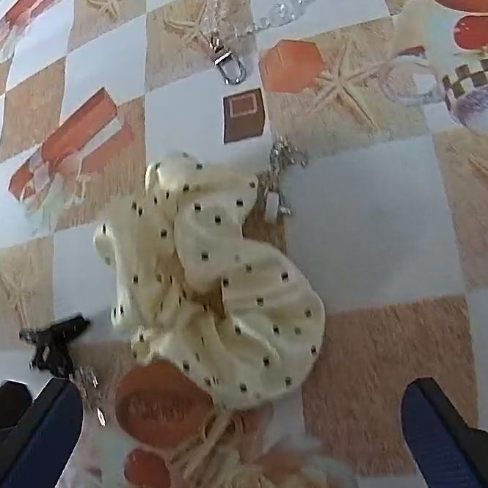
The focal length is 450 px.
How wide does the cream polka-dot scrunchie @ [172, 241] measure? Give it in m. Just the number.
0.061
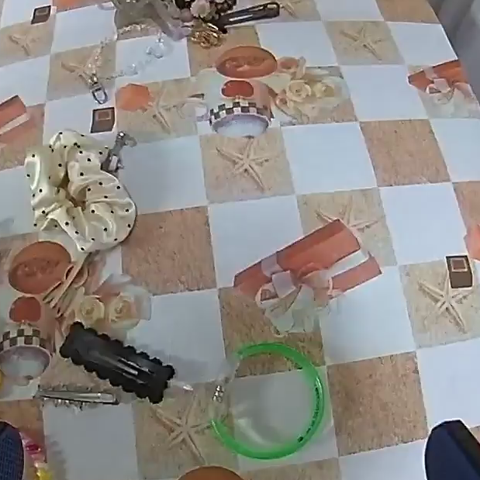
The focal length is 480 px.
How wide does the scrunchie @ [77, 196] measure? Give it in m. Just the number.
0.065
